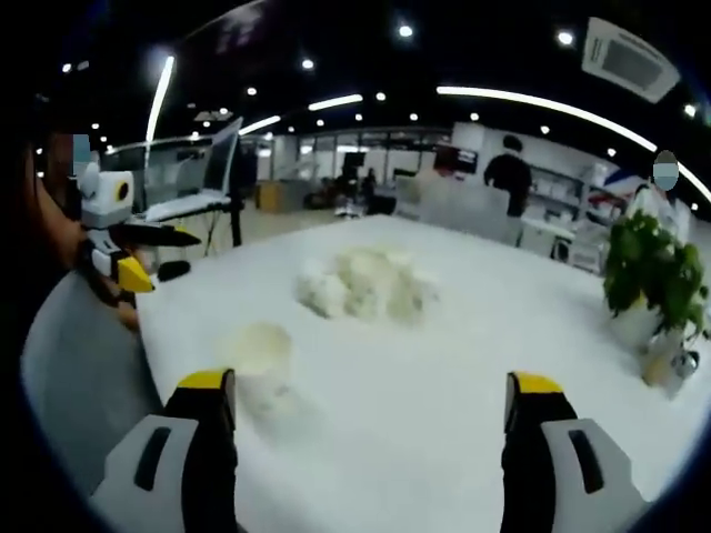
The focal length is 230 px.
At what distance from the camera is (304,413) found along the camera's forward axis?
203 mm

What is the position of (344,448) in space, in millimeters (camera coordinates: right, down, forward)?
(-20, 164, 171)

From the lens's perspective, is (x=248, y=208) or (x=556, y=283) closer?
(x=556, y=283)

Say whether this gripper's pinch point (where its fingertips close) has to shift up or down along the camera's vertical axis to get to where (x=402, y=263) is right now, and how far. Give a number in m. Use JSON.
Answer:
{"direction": "up", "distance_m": 0.065}

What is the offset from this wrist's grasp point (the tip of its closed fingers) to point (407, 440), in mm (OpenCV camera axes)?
(28, 110, 54)

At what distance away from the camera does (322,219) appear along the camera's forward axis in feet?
16.108

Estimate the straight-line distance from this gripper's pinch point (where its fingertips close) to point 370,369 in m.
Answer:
0.162

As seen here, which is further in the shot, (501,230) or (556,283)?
(501,230)

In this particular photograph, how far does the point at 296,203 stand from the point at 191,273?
208.06 inches

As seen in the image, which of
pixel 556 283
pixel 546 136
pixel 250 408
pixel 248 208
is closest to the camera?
pixel 250 408

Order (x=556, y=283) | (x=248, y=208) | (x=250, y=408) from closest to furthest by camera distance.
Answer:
1. (x=250, y=408)
2. (x=556, y=283)
3. (x=248, y=208)

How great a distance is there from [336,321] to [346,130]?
19.062 ft

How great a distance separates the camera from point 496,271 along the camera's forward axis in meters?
0.635

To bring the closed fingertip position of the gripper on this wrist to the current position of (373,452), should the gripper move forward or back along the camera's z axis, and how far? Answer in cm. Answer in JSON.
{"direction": "forward", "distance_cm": 4.1}

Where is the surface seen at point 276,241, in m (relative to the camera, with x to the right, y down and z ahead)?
(-0.294, -0.092, 0.722)

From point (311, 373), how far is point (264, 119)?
629.6cm

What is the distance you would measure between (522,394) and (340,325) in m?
0.300

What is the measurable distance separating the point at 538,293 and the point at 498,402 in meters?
0.428

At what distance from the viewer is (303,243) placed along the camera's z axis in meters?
0.719

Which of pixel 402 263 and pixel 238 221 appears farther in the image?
pixel 238 221

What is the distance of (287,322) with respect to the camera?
347mm

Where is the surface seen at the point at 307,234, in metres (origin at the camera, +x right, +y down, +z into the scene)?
(-0.212, -0.124, 0.815)

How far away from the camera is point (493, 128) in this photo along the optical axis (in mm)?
3821

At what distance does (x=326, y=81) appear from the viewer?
3162mm

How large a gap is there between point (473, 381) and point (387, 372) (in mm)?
114

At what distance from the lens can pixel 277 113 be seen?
439.8 centimetres

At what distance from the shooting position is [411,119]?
464.0cm
